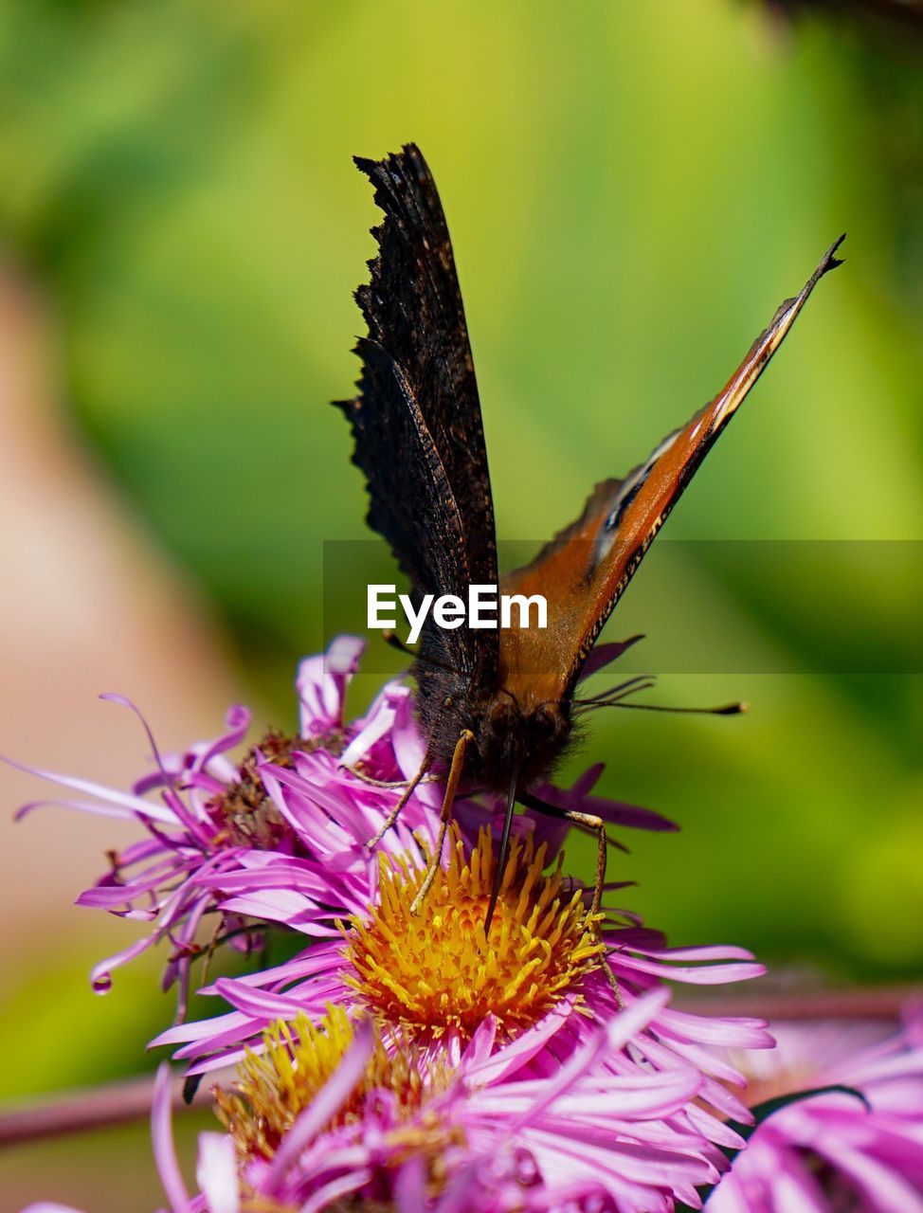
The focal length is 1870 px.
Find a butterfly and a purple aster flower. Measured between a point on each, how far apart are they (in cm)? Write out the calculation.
Butterfly: at (456, 532), depth ≈ 9.7 cm
Purple aster flower: at (498, 984), depth ≈ 9.0 cm
Difference in the image plane ≈ 2.2 cm
Depth difference = 9.7 - 9.0 = 0.7 cm
Total distance = √(difference in the image plane² + depth difference²) = √(2.2² + 0.7²) = 2.3 cm
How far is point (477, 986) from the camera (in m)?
0.089
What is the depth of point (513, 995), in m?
0.089
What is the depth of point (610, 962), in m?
0.093
